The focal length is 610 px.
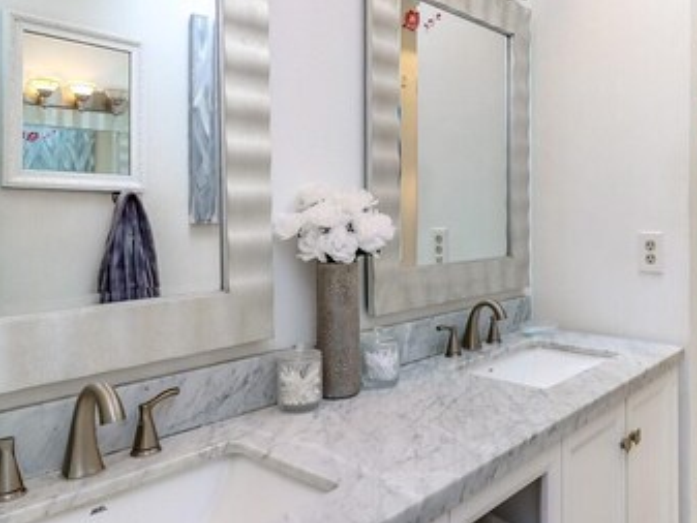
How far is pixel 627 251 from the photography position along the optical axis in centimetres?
174

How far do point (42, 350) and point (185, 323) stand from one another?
0.23 metres

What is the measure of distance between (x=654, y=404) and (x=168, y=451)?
46.1 inches

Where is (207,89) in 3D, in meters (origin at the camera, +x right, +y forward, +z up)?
(-0.26, 1.23, 0.33)

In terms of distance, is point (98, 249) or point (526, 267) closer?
point (98, 249)

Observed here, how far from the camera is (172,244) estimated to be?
3.96 ft

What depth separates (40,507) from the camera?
3.08 ft

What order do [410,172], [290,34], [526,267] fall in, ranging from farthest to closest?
1. [526,267]
2. [410,172]
3. [290,34]

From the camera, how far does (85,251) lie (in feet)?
3.67

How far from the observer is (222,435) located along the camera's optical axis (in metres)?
1.16

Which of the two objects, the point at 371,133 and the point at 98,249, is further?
the point at 371,133

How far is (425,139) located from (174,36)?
2.35ft

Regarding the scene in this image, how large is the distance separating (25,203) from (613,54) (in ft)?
5.17

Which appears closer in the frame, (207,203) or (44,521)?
(44,521)

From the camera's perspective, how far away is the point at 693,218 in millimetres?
1615

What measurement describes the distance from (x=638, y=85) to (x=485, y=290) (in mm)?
776

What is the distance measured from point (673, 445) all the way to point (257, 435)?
3.89 ft

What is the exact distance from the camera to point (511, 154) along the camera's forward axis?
192cm

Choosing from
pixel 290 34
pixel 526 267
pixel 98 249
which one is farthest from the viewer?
pixel 526 267

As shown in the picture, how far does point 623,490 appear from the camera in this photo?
1.36m

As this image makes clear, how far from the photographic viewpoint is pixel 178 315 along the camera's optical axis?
119cm

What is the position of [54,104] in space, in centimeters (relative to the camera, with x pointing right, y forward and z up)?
(-46, 108, 26)

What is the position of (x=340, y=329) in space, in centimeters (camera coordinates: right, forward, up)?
(-1, 134, -15)
